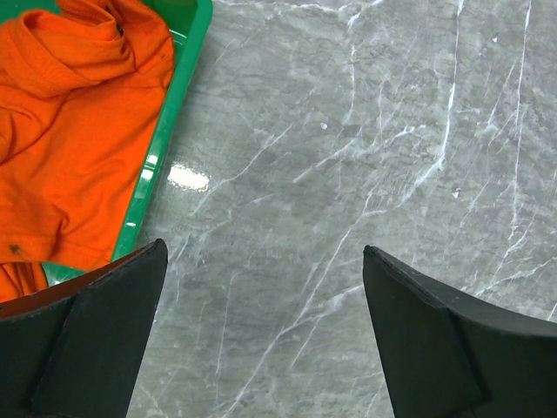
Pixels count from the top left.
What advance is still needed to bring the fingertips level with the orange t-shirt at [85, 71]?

16.1 cm in the pointing direction.

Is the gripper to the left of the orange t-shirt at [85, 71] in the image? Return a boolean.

false

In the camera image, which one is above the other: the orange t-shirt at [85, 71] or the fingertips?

The orange t-shirt at [85, 71] appears above the fingertips in the camera image.

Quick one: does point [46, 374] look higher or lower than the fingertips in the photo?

Point [46, 374] is lower in the photo.

